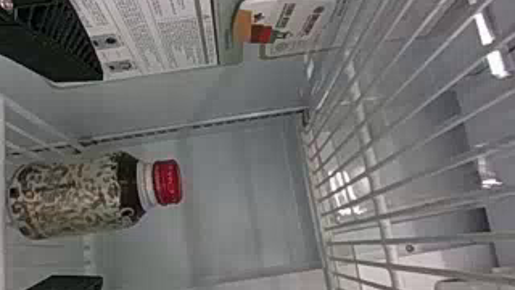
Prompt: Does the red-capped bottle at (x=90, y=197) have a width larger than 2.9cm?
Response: yep

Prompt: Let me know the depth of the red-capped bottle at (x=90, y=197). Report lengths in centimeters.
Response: 26.4cm

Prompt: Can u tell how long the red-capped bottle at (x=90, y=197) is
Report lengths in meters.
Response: 0.129m

